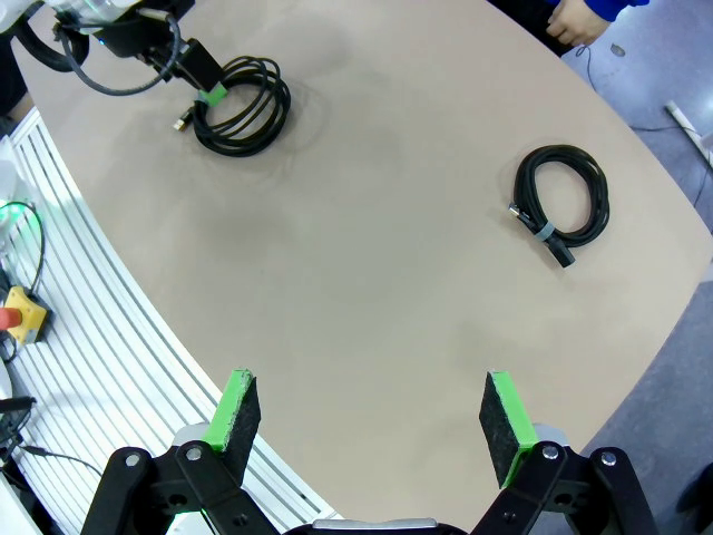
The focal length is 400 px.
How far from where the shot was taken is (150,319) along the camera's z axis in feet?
1.86

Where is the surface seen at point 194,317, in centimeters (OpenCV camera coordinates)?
(-18.1, 4.4, 41.9)

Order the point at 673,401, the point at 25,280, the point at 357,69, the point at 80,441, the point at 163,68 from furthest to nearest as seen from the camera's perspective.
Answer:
the point at 673,401, the point at 25,280, the point at 80,441, the point at 357,69, the point at 163,68

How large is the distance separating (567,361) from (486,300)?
0.12m

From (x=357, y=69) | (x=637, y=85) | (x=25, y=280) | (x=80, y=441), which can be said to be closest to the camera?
(x=357, y=69)

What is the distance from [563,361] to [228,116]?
1.589 ft

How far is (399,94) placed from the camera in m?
0.44

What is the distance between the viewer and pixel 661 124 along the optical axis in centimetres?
136.0

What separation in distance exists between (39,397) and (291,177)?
64.0cm

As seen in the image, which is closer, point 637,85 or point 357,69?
point 357,69

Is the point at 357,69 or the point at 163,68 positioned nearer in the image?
the point at 163,68

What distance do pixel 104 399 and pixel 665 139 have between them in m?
2.14

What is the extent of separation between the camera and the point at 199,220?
17.02 inches

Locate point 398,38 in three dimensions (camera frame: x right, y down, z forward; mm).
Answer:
(52, -308, 454)

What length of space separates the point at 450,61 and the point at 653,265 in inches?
14.30

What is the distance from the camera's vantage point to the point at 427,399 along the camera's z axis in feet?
1.32

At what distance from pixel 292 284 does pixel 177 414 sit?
0.32 metres

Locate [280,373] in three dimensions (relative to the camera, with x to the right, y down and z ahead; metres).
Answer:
(-0.082, 0.101, 0.409)

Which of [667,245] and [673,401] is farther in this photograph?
[673,401]

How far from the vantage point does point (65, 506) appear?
532mm

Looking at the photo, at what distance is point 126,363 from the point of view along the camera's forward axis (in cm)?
56.1

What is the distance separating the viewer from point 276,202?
0.43 metres

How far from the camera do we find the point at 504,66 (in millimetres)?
446
